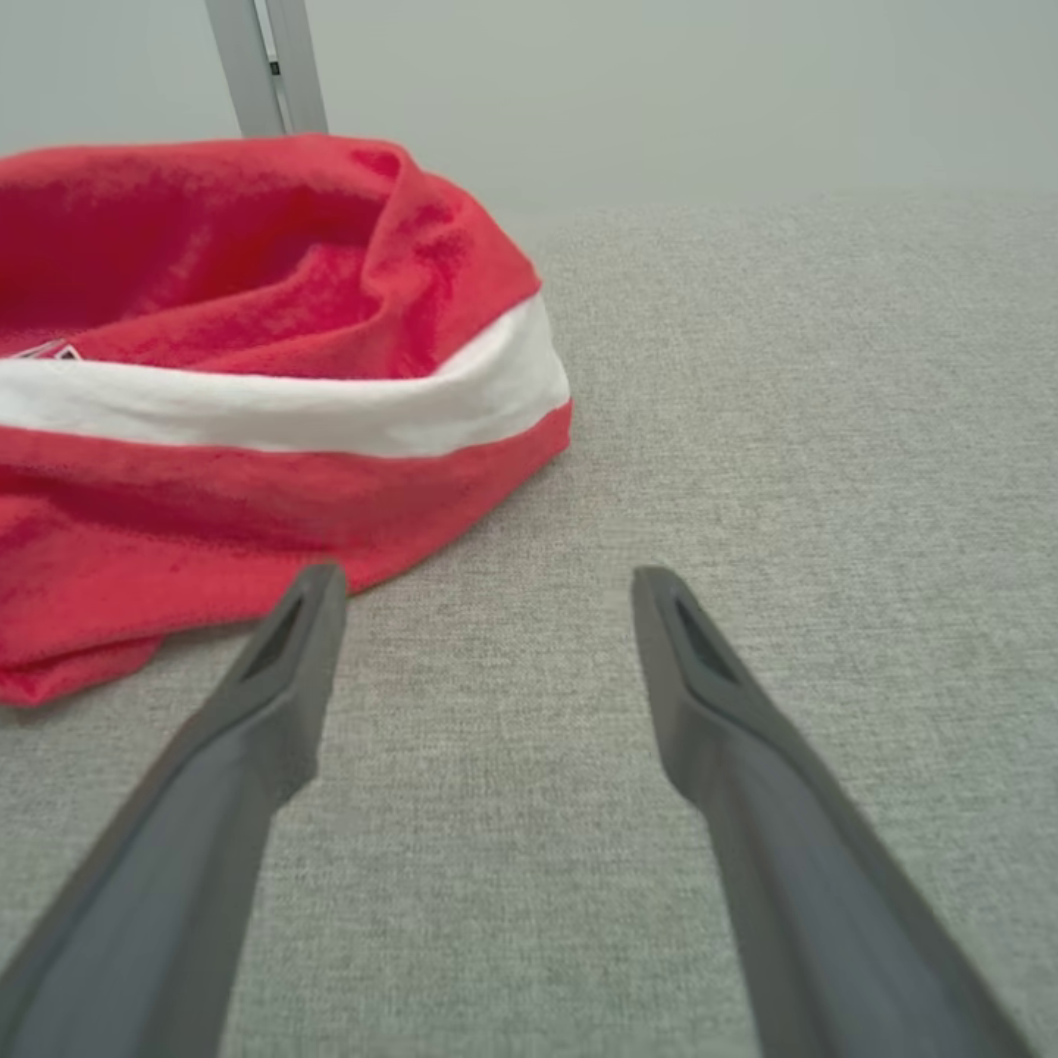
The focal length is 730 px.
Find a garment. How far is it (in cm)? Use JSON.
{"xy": [165, 365], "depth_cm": 16.4}
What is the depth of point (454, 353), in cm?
16.8
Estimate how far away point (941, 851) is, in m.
0.136
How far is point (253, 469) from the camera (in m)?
0.162
